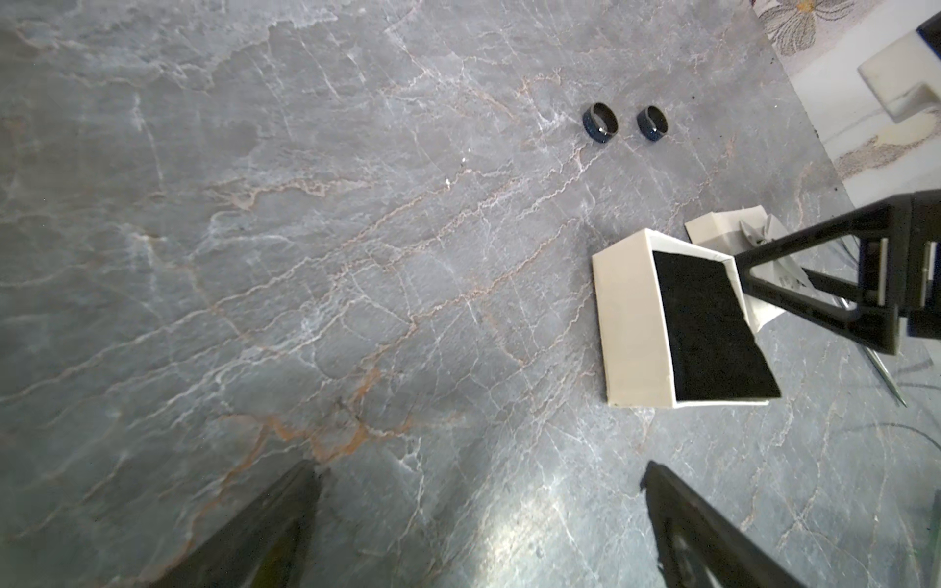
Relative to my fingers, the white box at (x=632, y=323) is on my right.
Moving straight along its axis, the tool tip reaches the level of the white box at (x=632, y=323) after 62 millimetres.
